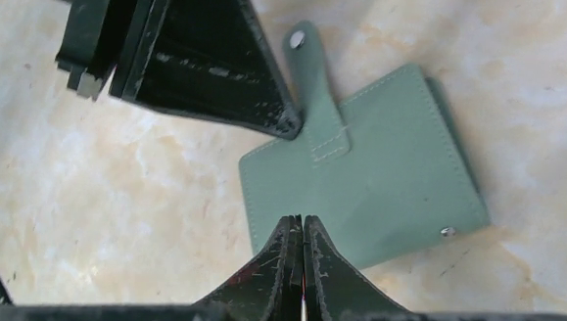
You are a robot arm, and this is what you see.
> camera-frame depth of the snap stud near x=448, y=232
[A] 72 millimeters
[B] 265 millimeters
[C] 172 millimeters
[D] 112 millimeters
C
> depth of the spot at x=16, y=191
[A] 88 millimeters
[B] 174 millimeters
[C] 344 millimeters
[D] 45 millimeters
C
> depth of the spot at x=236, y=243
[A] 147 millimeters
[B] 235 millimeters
B
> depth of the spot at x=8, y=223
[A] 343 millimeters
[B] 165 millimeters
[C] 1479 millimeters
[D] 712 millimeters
A
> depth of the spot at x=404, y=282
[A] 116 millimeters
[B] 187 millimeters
B
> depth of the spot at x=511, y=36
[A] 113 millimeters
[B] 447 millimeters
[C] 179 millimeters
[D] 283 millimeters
C
